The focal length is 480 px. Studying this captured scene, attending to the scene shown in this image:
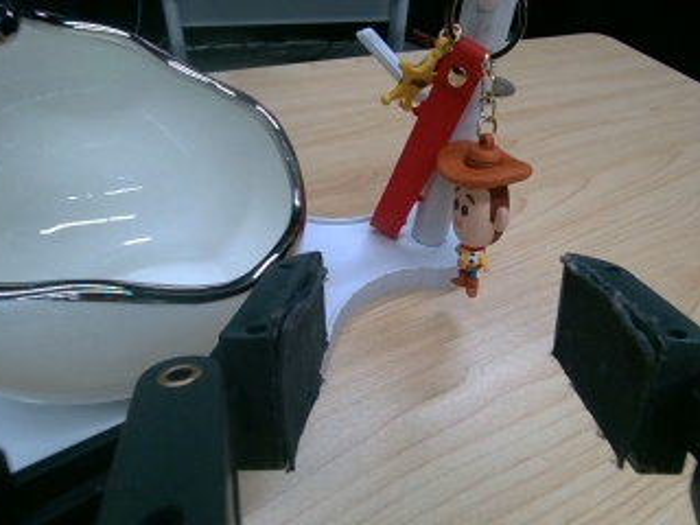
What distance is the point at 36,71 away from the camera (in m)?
0.183

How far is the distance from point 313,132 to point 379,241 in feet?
0.445

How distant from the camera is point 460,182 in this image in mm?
186

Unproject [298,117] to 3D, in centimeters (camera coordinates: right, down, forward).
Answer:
(-3.8, -11.1, 36.7)

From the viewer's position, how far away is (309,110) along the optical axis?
0.375 m

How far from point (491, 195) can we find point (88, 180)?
168 mm

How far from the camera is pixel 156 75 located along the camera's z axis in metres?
0.200

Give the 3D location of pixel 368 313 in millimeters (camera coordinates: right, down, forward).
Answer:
(10, 26, 237)

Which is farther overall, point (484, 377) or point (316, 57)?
point (316, 57)

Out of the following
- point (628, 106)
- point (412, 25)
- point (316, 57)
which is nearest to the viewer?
point (628, 106)

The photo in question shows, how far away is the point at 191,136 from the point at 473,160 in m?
0.122

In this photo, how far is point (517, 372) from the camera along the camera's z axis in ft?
0.710

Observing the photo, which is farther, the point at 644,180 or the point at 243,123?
the point at 644,180

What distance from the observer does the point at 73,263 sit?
206 mm

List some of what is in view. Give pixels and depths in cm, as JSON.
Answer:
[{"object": "bowl", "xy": [73, 197], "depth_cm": 20.6}]

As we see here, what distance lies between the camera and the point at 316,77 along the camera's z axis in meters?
0.416

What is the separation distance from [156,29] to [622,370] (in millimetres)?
2022

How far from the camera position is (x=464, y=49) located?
0.177 meters
